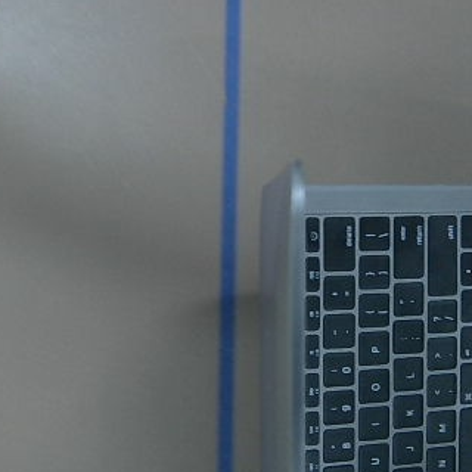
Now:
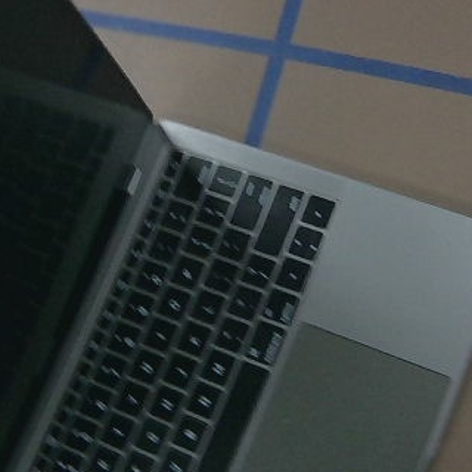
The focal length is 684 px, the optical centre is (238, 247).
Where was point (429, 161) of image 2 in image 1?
[385, 23]
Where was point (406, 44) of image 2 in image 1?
out of view
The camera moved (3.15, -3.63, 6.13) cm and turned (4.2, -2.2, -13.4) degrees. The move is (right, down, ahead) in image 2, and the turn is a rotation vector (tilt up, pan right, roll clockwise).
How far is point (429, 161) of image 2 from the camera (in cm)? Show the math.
Same point in image 1: (385, 23)
Lens distortion: small
With the camera's turn undone = (385, 23) rotated by (-4.2, 2.2, 13.4) degrees = (451, 117)
Disparity in y = 117 - 161 = -44 px
Pixels from centre = 117 - 247 = -130 px
Depth = (focal length * move down - pixels from centre * move ahead) / disparity = (684 * (-3.63) - (-130) * 6.13) / (-44) = (-2482.92 - (-796.9)) / (-44) = -1686.02 / (-44) = 38.3 cm
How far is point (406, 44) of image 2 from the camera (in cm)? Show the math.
Same point in image 1: out of view, so can't triangulate
Depth by eye ≈ 40.0 cm
